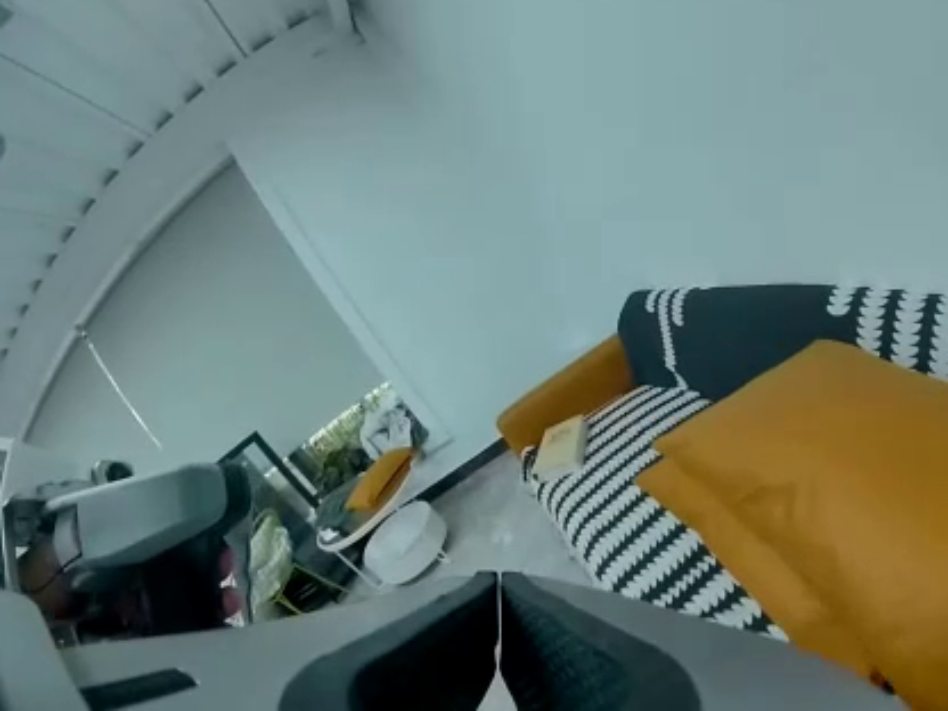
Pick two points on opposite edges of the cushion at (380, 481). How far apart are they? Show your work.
Real size ≈ 35.9 cm
Opposite edges: (353, 509), (411, 451)
Size in pixels = √((411 - 353)² + (509 - 451)²) = 82 px
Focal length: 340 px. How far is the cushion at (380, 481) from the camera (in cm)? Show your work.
Distance from the camera = focal length · real size / size in pixels = 340 · 35.9 / 82 = 148.9 cm
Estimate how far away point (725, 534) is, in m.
0.437
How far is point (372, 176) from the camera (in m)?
1.588
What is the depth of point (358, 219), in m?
1.646
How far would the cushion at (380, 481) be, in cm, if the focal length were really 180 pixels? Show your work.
Distance from the camera = focal length · real size / size in pixels = 180 · 35.9 / 82 = 78.8 cm
